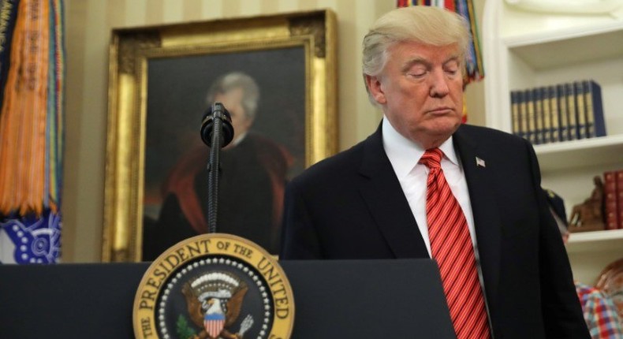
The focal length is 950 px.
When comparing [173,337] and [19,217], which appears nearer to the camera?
[173,337]

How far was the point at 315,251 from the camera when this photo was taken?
6.53 ft

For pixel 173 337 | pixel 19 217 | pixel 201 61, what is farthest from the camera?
pixel 201 61

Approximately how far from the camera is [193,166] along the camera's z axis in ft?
16.6

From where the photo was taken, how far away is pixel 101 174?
5.23 m

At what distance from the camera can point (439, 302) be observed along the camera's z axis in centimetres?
126

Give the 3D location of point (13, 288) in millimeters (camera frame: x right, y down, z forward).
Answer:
(-398, 160, 1275)

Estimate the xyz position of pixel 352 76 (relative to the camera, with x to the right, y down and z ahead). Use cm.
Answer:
(21, -48, 491)

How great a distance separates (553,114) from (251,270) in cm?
338

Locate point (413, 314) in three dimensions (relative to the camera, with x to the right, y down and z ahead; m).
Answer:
(0.13, 0.19, 1.25)

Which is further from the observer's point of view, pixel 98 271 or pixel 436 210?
pixel 436 210

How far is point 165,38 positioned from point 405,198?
3.51 meters

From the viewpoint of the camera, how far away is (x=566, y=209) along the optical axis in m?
4.59

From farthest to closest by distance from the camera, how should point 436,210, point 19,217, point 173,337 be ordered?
point 19,217 → point 436,210 → point 173,337

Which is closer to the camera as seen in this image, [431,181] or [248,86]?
[431,181]

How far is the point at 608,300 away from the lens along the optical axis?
390 cm

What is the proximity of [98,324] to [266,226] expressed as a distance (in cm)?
364

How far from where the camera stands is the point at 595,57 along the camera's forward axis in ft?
15.3

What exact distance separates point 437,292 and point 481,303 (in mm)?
613

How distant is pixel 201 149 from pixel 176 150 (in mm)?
140

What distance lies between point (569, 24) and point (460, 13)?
0.83 metres

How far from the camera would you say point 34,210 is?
432cm

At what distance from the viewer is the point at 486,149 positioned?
208 cm
